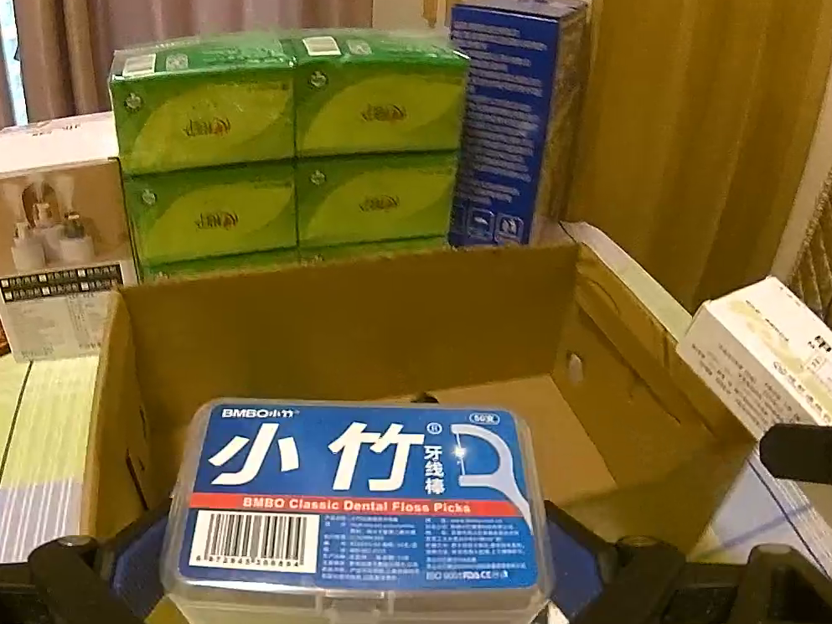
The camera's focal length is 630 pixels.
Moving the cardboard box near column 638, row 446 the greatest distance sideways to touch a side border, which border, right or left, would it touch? Left
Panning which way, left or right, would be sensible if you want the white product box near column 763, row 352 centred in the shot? Right
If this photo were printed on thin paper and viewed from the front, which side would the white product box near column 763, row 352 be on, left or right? Right
